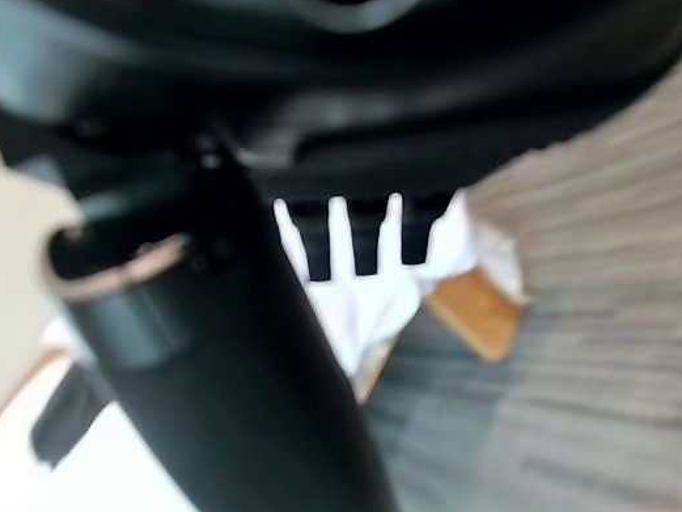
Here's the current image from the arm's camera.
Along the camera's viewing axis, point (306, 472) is 2.9 in out.
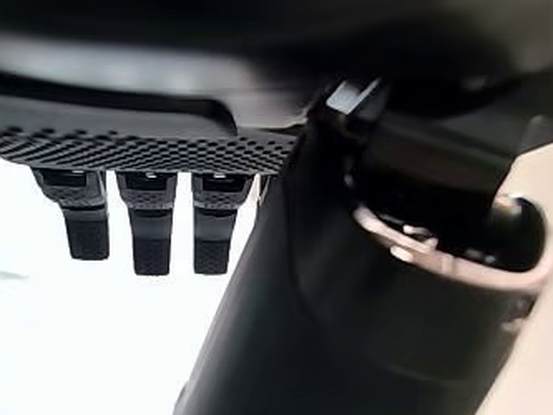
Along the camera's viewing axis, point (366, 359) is 2.5 in out.
